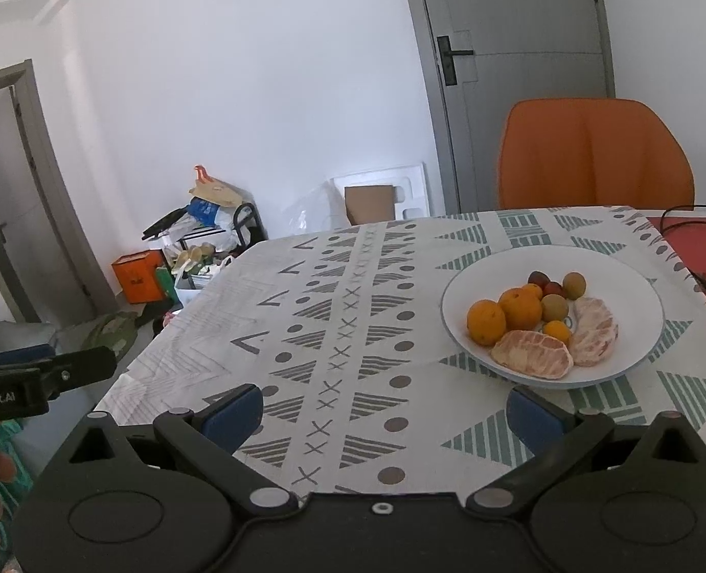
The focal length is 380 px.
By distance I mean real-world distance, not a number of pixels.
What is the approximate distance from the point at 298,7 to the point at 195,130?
85.9cm

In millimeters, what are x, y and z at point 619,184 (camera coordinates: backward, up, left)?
(-674, 234, -582)

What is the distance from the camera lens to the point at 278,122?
68.68 inches

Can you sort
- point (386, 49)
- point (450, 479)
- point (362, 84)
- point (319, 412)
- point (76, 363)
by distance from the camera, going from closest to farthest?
point (76, 363)
point (450, 479)
point (319, 412)
point (386, 49)
point (362, 84)

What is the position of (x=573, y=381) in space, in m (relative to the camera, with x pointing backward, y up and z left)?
(-0.224, -0.064, -0.150)

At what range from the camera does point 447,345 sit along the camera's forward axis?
0.337 meters

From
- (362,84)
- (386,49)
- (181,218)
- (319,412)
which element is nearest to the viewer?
(319,412)

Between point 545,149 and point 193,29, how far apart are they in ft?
6.041

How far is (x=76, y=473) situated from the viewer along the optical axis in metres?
0.053

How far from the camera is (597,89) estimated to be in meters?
1.282

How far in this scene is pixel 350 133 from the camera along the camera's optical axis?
1.703 m

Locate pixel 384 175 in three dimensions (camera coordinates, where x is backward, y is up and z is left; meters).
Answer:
(-1.753, 0.523, -0.142)

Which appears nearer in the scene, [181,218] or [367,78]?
[367,78]

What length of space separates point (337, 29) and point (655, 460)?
1843mm

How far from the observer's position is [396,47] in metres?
1.440

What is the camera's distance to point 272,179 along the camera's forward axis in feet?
6.279

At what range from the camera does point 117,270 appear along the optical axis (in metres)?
2.343

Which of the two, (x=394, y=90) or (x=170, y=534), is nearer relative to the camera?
(x=170, y=534)

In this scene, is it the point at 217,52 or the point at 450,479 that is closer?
the point at 450,479

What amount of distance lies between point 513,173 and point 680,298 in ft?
1.560

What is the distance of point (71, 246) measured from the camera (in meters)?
2.218

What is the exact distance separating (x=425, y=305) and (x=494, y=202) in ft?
4.857

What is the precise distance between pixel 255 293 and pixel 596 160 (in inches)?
29.58
